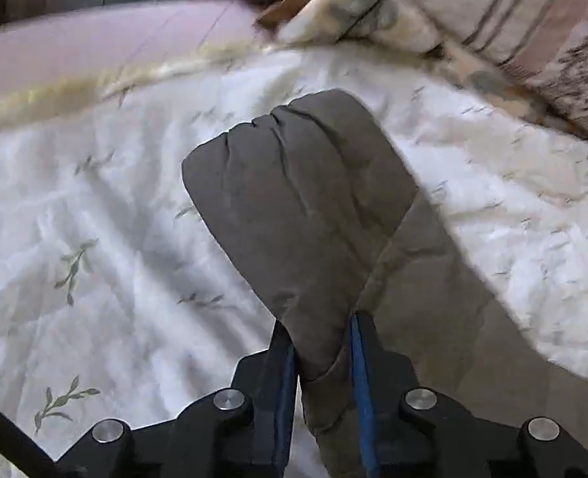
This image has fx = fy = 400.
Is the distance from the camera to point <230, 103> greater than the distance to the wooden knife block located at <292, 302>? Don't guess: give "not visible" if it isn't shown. not visible
